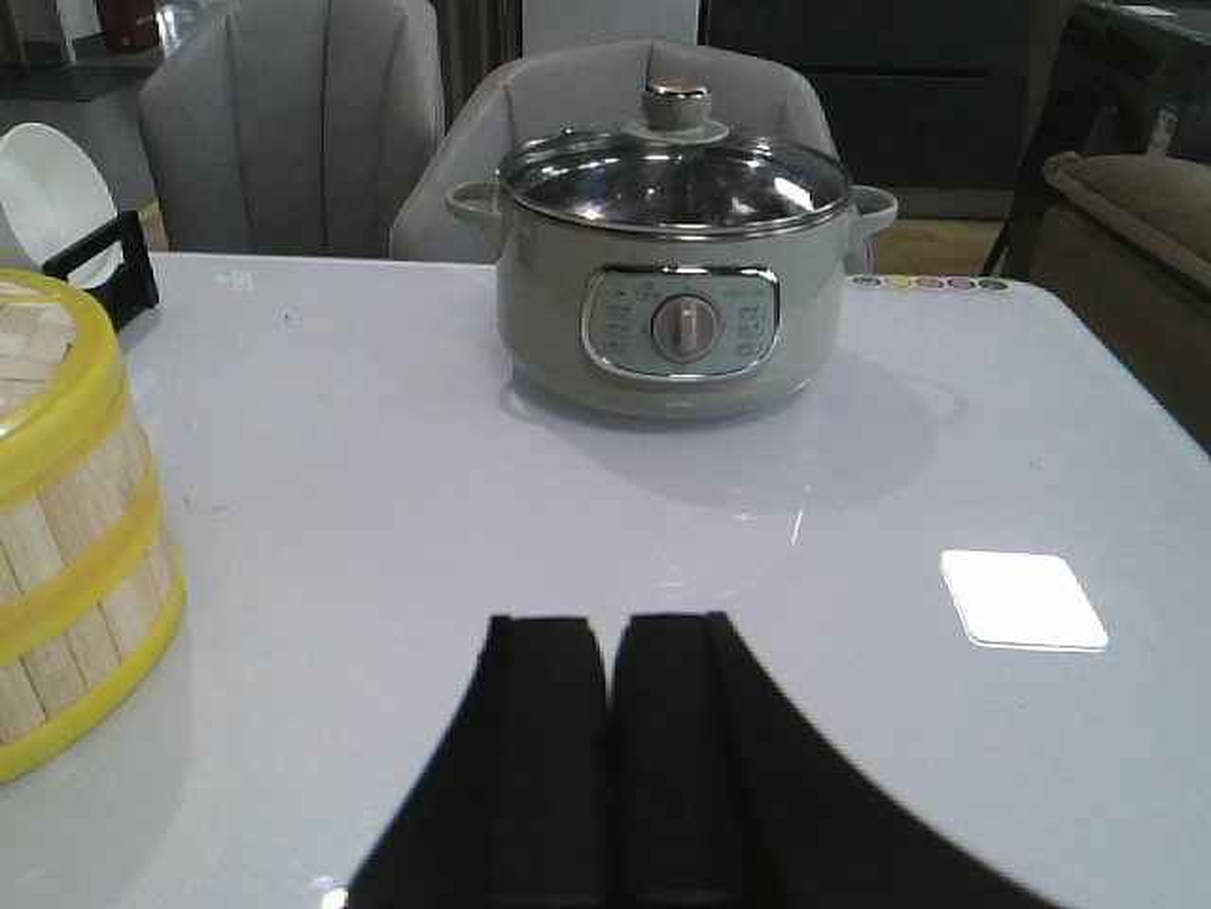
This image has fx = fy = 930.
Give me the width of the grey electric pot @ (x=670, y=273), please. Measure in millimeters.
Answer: ~256 millimeters
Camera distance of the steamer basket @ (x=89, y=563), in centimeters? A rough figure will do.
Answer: ~39 centimeters
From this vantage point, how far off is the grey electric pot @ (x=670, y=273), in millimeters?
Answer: ~545 millimeters
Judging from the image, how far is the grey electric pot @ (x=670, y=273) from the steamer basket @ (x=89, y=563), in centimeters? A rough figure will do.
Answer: ~33 centimeters
